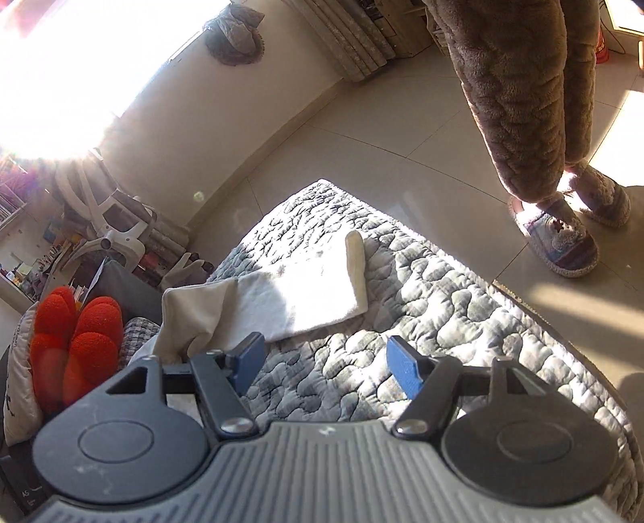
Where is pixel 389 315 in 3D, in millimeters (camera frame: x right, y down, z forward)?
(45, 33, 201)

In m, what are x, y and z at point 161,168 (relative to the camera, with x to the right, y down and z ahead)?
(-1.215, -0.735, 1.903)

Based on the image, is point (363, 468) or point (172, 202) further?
point (172, 202)

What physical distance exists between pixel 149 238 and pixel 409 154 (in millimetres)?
1684

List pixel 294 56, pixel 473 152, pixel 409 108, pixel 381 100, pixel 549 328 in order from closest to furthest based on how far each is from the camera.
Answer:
pixel 549 328 → pixel 473 152 → pixel 409 108 → pixel 381 100 → pixel 294 56

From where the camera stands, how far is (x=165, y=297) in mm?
289

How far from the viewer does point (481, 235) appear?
652 millimetres

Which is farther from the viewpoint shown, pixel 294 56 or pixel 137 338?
pixel 294 56

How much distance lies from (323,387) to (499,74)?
14.22 inches

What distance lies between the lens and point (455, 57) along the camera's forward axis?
0.277m

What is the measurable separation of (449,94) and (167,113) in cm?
182.7

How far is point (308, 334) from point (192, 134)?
214.1 cm

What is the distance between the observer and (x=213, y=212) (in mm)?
2130

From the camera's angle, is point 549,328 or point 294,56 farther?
point 294,56

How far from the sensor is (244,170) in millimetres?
2110

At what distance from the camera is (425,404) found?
0.207 ft

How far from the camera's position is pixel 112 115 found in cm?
156.5

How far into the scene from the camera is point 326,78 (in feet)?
6.371

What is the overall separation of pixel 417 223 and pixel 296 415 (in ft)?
2.372

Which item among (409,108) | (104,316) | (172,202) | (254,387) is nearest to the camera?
(254,387)

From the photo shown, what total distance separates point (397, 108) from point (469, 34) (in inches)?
48.76

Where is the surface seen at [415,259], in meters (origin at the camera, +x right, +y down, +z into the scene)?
(0.068, -0.006, 0.217)

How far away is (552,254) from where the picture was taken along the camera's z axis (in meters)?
0.461
